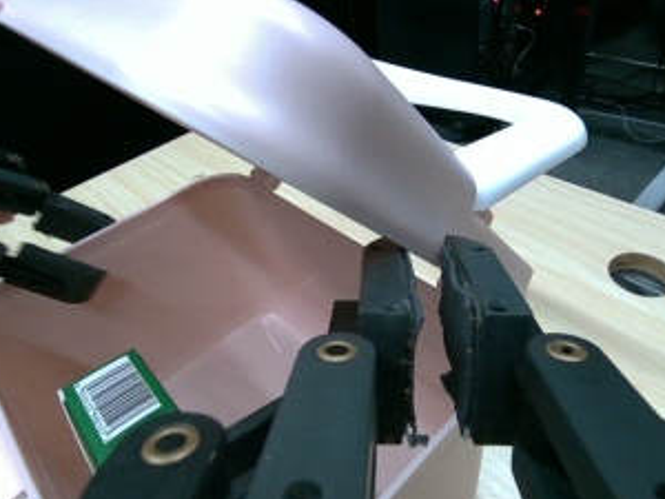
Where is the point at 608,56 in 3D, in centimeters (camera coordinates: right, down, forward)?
(115.0, -80.5, 188.3)

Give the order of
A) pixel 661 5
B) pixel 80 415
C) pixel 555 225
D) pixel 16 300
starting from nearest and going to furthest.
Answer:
1. pixel 80 415
2. pixel 16 300
3. pixel 555 225
4. pixel 661 5

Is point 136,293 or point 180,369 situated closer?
point 136,293

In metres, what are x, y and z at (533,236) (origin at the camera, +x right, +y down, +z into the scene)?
(0.175, -0.012, 0.404)

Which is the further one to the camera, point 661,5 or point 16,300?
point 661,5

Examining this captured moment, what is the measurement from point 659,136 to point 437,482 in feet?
5.98

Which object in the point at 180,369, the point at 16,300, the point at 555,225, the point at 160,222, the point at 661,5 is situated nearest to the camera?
the point at 16,300

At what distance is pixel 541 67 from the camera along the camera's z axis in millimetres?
1846

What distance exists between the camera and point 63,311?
0.28 metres

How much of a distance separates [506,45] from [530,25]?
0.459 ft

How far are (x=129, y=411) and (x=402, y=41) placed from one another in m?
1.69

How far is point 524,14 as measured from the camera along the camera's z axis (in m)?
1.77

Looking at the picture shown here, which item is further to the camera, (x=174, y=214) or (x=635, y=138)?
(x=635, y=138)

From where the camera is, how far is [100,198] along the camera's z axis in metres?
0.56

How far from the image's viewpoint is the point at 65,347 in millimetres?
285

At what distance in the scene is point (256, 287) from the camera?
1.191 ft

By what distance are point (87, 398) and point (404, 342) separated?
13.8 centimetres

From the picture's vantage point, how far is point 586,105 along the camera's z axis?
70.84 inches

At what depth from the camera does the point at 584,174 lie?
4.844 feet

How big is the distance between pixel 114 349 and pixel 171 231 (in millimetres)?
80

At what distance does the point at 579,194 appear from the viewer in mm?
438

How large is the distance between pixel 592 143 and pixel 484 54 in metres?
0.49

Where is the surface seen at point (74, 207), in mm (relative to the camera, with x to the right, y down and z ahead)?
(-141, -23, 279)
